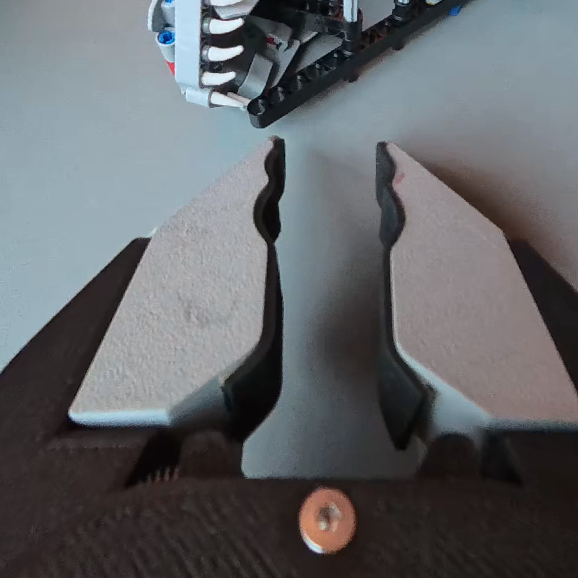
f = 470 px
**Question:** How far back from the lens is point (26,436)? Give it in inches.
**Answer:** That's 2.8 in.

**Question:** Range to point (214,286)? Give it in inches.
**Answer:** It's 3.4 in away.

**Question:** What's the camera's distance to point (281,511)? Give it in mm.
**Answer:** It's about 57 mm away.

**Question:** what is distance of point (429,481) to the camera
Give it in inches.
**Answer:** Around 2.3 in.

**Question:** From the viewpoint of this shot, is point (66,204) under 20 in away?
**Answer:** Yes

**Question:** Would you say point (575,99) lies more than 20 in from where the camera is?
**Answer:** No

